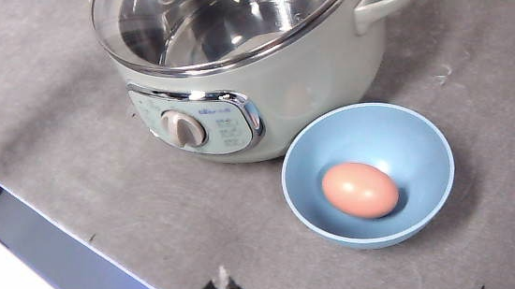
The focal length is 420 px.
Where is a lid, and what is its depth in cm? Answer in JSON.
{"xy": [160, 29], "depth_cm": 43.0}
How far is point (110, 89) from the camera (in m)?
0.53
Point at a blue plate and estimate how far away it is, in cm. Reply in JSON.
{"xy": [387, 137], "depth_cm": 34.6}
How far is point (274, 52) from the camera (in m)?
0.29
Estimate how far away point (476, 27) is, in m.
0.41
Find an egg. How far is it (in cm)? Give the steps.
Position in the image: (358, 188)
Opposite edges: (322, 180), (397, 199)
Span in pixels = √((397 − 322)² + (199 − 180)²) = 77 px
True span ≈ 5.9 cm
Distance = focal length × true span ÷ span in pixels = 420 × 5.9 ÷ 77 = 32.2 cm
